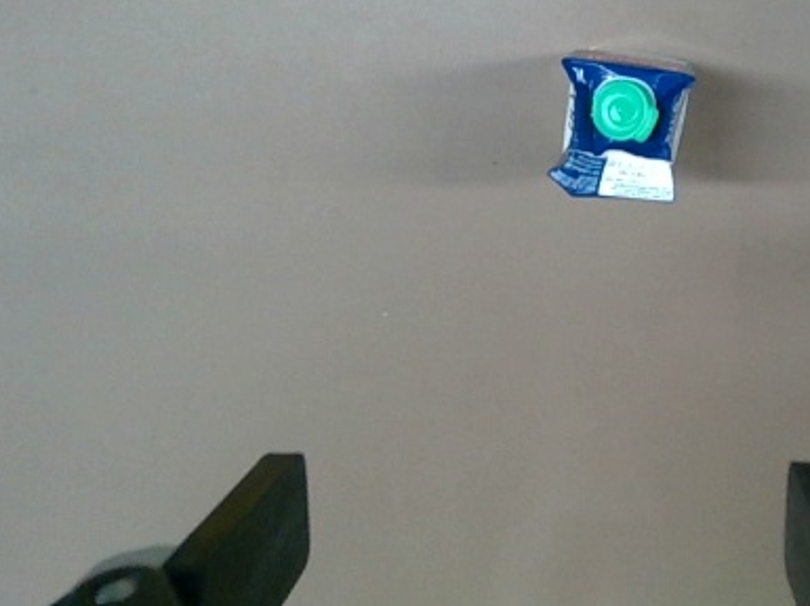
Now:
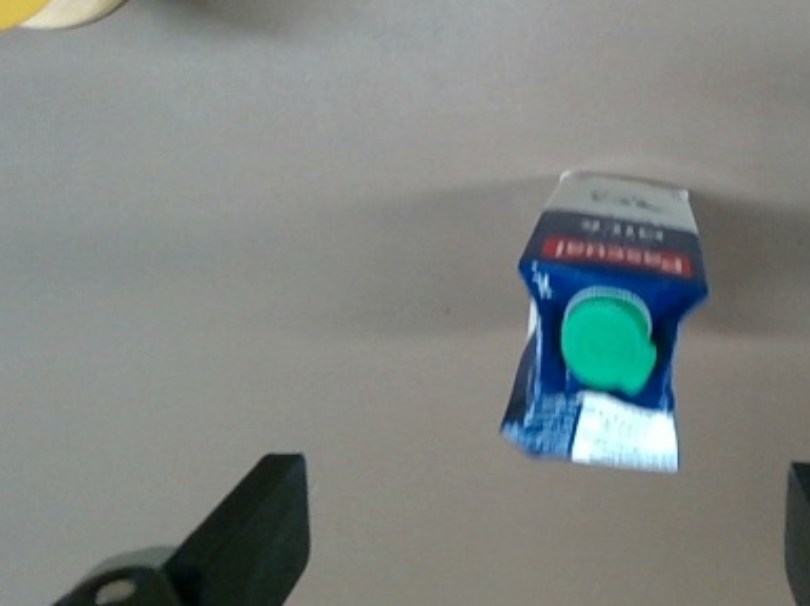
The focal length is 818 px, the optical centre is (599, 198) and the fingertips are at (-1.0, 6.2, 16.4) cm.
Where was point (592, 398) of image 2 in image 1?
[613, 155]
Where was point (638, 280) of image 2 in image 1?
[646, 72]
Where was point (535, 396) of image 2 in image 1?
[573, 151]
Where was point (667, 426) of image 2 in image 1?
[666, 171]
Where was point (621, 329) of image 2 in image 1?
[634, 101]
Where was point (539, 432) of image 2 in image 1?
[576, 176]
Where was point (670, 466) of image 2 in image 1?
[667, 196]
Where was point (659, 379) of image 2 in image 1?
[660, 135]
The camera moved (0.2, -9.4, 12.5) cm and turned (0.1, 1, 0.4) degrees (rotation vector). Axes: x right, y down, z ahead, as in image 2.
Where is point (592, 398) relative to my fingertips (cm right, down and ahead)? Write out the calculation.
Match in image 1: (613, 155)
Lens distortion: small
With the camera's turn undone = (613, 155) rotated by (-0.1, -1, -0.4) degrees = (598, 156)
Shift in y = 156 − 398 = -242 px
Pixels from centre = 156 − 198 = -42 px
Depth = (focal length × move down − pixels from centre × move ahead) ÷ shift = (818 × (-9.4) − (-42) × 12.5) ÷ (-242) = (-7689.2 − (-525)) ÷ (-242) = -7164.2 ÷ (-242) = 29.6 cm
Right of the camera = (x − centre x) × depth ÷ focal length = (592 − 599) × 29.6 ÷ 818 = -0.3 cm
Down from the camera = (y − centre y) × depth ÷ focal length = (398 − 198) × 29.6 ÷ 818 = 7.2 cm
Offset = (right, down, depth) − fingertips = (-0.3, 7.2, 29.6) − (-1.0, 6.2, 16.4) = (0.7, 1.0, 13.2) cm
Would the fingertips close on that exact spot? no
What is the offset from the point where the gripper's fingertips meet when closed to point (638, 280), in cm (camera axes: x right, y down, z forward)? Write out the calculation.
Match in image 1: (646, 72)
Lens distortion: small
With the camera's turn undone = (646, 72) rotated by (-0.1, -1, -0.4) degrees = (631, 73)
Shift in y = 73 − 280 = -207 px
Pixels from centre = 73 − 198 = -125 px
Depth = (focal length × move down − pixels from centre × move ahead) ÷ shift = (818 × (-9.4) − (-125) × 12.5) ÷ (-207) = (-7689.2 − (-1562.5)) ÷ (-207) = -6126.7 ÷ (-207) = 29.6 cm
Right of the camera = (x − centre x) × depth ÷ focal length = (638 − 599) × 29.6 ÷ 818 = 1.4 cm
Down from the camera = (y − centre y) × depth ÷ focal length = (280 − 198) × 29.6 ÷ 818 = 3.0 cm
Offset = (right, down, depth) − fingertips = (1.4, 3.0, 29.6) − (-1.0, 6.2, 16.4) = (2.4, -3.2, 13.2) cm
Would the fingertips close on that exact spot? no
